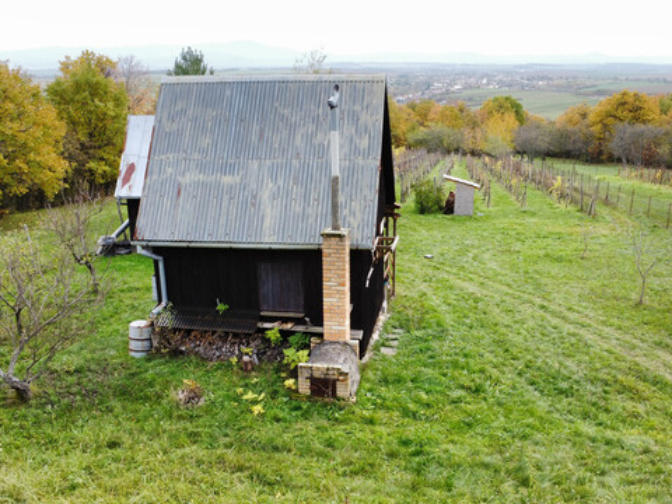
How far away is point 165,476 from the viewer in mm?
7340

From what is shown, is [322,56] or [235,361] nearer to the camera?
[235,361]

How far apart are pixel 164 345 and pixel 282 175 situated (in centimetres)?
413

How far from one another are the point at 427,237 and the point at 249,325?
13.5 m

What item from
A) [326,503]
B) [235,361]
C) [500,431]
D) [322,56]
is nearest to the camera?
[326,503]

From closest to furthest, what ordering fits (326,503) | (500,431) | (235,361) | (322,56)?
(326,503) < (500,431) < (235,361) < (322,56)

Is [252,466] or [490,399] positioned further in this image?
[490,399]

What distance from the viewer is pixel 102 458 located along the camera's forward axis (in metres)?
7.77

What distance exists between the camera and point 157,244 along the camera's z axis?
10.7m

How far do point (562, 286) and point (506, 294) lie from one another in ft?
6.56

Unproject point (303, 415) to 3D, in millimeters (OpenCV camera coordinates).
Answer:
(-526, 2650, 8897)

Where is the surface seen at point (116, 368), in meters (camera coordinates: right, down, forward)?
(-4.16, 2.23, 10.68)

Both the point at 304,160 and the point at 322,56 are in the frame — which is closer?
the point at 304,160

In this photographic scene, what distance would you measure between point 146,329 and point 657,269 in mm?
15805

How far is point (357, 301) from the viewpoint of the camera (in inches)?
420

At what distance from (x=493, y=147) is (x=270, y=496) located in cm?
5051

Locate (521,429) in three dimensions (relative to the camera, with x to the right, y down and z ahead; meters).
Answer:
(3.05, 2.91, 8.76)

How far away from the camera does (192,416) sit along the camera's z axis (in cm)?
886

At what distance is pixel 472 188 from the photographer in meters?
26.8

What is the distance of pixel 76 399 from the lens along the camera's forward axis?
9451 mm

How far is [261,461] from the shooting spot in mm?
7713

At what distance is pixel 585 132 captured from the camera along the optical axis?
2478 inches

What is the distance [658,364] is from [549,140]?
191 ft
